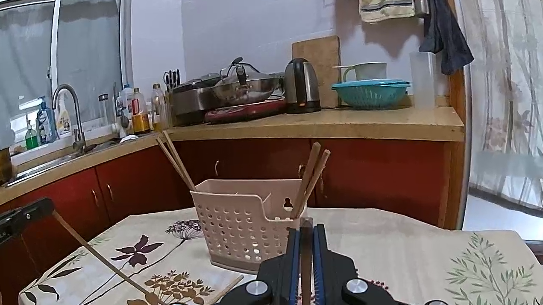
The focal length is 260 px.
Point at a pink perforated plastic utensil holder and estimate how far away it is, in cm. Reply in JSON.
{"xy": [244, 219], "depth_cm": 37.6}
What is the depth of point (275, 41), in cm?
128.9
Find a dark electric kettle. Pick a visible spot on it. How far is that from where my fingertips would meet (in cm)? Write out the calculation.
Where the fingertips would meet: at (307, 243), depth ≈ 12.9 cm
Dark electric kettle: at (301, 84), depth ≈ 99.6 cm
Forward = object depth - fingertip depth = 99.6 - 12.9 = 86.7 cm
Right of the fingertips ≈ -1.7 cm
Down from the fingertips ≈ -37.8 cm
Distance = sqrt(forward^2 + right^2 + down^2) = sqrt(86.7^2 + (-1.7)^2 + (-37.8)^2) = 94.6 cm
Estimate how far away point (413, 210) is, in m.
0.646
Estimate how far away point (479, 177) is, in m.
1.176
